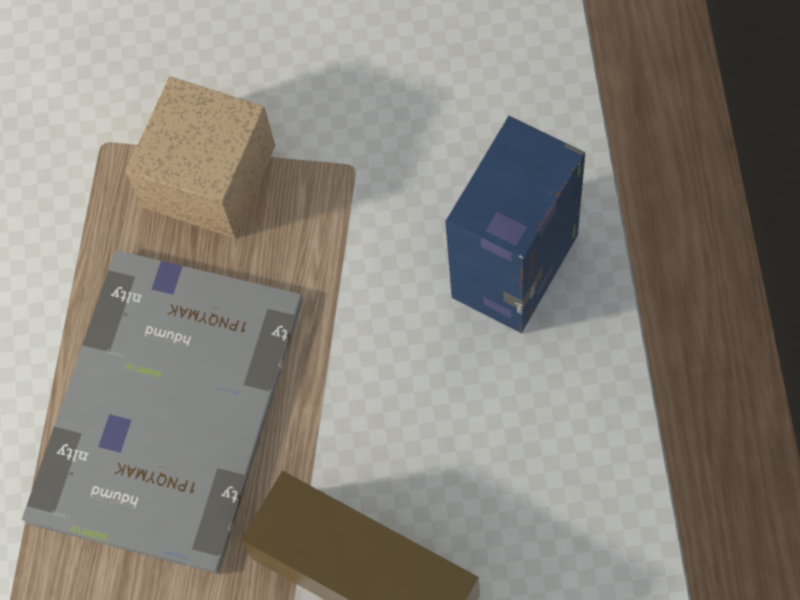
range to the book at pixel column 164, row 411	4.8 ft
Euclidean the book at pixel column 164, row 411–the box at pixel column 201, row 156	0.7 ft
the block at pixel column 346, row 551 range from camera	4.4 ft
